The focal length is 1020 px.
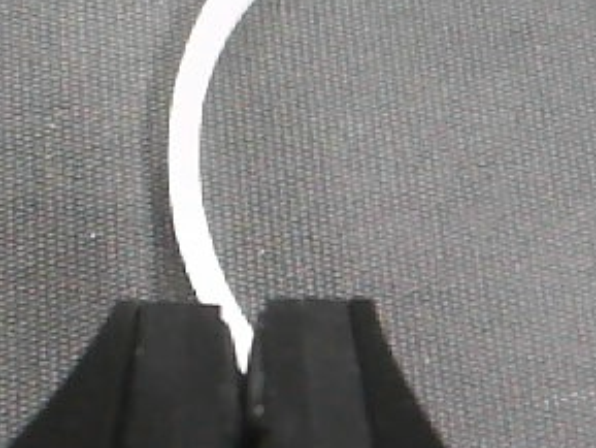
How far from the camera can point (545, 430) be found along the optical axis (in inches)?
10.45

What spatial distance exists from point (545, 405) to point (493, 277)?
0.033 metres

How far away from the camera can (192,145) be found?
0.830 feet

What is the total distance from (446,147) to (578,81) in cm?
4.2

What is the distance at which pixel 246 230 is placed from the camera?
0.851ft

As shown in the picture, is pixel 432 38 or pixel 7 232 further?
pixel 432 38

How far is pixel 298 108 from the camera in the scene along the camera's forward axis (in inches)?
10.43

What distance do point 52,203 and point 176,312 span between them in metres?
0.156

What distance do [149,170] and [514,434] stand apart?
0.362 feet

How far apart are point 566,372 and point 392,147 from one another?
0.070 metres

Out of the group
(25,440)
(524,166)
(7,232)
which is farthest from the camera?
(524,166)

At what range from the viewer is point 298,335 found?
0.100 meters

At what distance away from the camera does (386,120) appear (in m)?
0.269

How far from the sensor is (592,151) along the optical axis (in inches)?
10.88

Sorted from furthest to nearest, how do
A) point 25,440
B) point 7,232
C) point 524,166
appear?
point 524,166, point 7,232, point 25,440

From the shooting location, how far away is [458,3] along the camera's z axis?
27.6 cm

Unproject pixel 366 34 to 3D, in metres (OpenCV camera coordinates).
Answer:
(0.019, -0.051, 0.270)

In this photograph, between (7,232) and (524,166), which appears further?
(524,166)

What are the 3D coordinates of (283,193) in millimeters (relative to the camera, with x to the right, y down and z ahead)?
(-4, -8, 262)

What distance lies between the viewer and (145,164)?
10.12 inches

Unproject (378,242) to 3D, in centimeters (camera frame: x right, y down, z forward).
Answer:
(2.0, 0.4, 26.5)

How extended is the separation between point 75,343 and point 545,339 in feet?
0.384
